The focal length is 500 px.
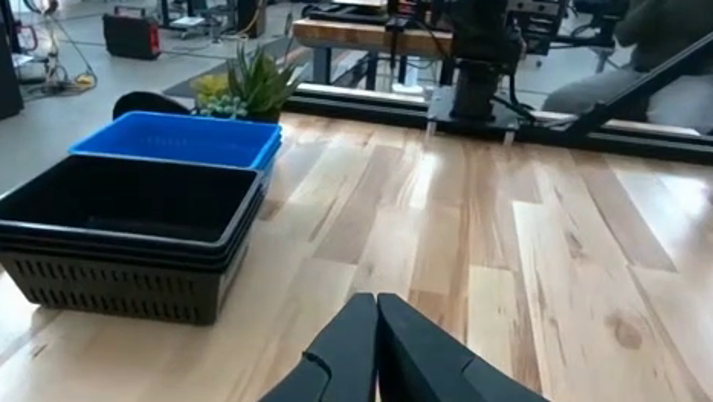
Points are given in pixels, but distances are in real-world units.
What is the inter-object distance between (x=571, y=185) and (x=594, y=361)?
12.08 inches

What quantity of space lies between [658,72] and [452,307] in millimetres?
487

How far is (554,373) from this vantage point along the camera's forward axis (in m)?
0.311

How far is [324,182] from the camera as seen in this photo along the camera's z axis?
545 millimetres

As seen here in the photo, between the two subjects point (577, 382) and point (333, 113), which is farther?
point (333, 113)

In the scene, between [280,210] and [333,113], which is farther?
[333,113]

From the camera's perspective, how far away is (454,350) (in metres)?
0.076

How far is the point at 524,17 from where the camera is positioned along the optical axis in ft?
1.699

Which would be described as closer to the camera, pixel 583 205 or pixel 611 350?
pixel 611 350

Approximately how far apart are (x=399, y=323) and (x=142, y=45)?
5.121m

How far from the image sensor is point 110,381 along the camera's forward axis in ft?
0.921

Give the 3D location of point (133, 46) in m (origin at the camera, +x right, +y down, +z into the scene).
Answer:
(-2.077, -1.430, 4.593)

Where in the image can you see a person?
[678,29]

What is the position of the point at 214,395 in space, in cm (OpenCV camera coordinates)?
(-8.3, 11.3, 27.9)

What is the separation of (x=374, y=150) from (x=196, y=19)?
512.2 cm

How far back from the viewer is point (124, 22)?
14.768 ft

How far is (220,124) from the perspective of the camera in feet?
1.565

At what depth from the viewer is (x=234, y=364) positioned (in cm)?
30.0
